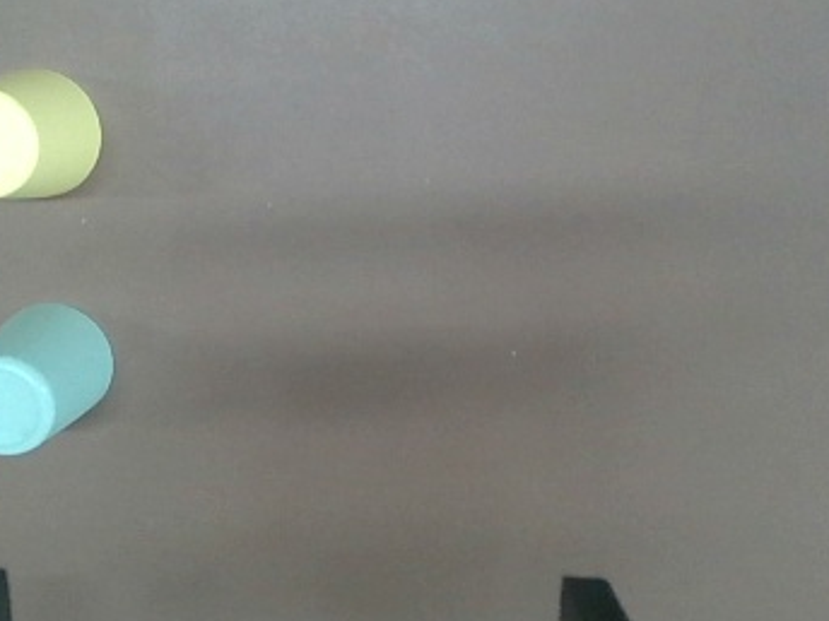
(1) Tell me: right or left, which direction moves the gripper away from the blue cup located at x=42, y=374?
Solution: right
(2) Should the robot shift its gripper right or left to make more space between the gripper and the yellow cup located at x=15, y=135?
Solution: right
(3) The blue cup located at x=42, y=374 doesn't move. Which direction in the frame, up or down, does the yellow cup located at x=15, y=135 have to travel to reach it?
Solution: down
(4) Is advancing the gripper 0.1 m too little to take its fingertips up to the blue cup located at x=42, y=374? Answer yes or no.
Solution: Yes
